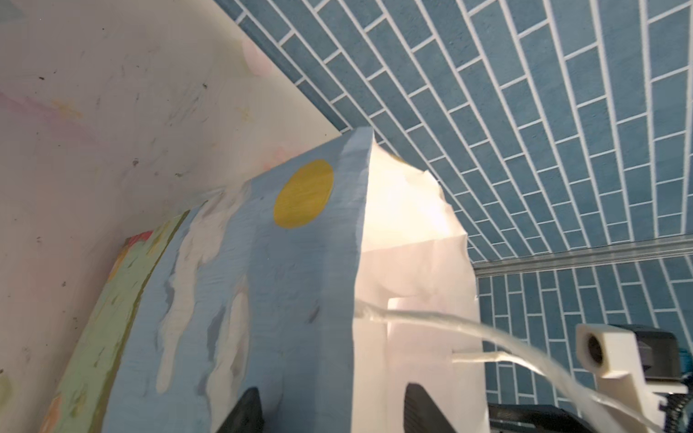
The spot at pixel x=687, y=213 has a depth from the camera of 66.0 cm.
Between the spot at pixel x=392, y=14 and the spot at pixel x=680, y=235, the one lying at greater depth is the spot at pixel x=680, y=235.
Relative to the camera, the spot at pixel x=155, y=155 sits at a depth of 31.3 cm.
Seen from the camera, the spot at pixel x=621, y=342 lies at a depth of 20.8 cm.
